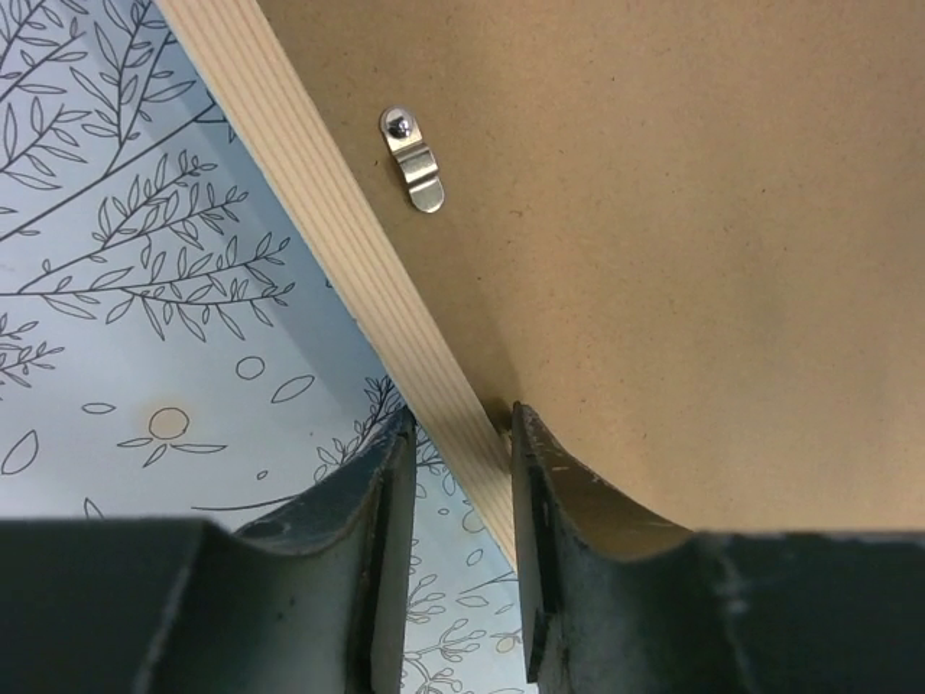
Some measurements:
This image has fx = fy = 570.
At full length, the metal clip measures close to 2.4 centimeters.
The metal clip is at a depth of 12.4 centimeters.
